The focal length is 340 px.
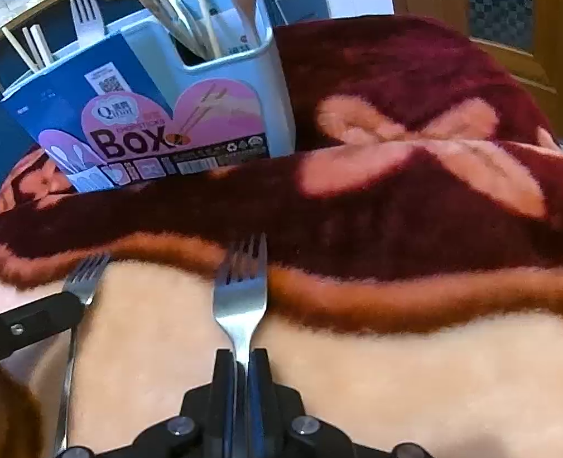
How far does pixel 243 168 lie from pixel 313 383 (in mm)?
138

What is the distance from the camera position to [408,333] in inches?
4.74

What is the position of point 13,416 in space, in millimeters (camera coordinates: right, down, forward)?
(-144, 99, 122)

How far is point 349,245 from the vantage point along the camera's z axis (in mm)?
154

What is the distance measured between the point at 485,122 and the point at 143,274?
0.829ft

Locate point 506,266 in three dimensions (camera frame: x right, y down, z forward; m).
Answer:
(0.101, 0.013, 0.128)

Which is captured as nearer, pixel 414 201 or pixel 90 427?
pixel 90 427

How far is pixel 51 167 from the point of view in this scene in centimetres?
31.4

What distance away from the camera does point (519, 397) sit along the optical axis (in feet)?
0.30

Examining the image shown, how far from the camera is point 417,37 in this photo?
0.32 metres

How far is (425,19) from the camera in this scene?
1.218 ft

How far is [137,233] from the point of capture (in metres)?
0.19

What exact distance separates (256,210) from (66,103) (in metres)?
0.14

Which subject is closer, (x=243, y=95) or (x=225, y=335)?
(x=225, y=335)

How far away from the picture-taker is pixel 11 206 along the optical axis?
321 mm

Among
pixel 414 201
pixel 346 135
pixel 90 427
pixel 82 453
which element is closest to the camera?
pixel 82 453

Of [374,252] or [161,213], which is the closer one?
[374,252]

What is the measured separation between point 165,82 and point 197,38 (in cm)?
6.0

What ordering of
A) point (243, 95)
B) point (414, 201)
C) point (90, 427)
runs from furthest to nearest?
point (243, 95) → point (414, 201) → point (90, 427)

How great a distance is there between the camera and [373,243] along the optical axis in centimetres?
15.2

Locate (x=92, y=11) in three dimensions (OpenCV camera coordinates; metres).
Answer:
(-0.129, -0.167, 0.186)

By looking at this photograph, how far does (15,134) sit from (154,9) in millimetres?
559

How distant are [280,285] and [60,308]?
0.11 m
